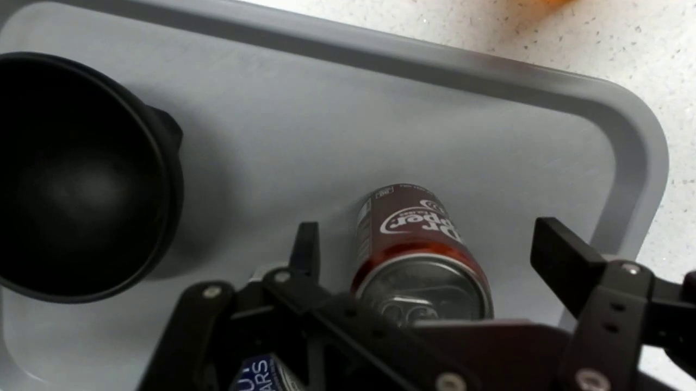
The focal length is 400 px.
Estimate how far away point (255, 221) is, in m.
0.255
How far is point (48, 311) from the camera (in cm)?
27.8
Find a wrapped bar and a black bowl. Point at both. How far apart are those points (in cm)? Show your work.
Wrapped bar: pixel (260, 374), depth ≈ 26.1 cm
Black bowl: pixel (84, 182), depth ≈ 23.5 cm
Offset across the image ≈ 15.9 cm
Depth offset = 26.1 - 23.5 = 2.6 cm
Distance = √(offset across the image² + depth offset²) = √(15.9² + 2.6²) = 16.1 cm
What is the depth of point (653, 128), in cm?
21.6
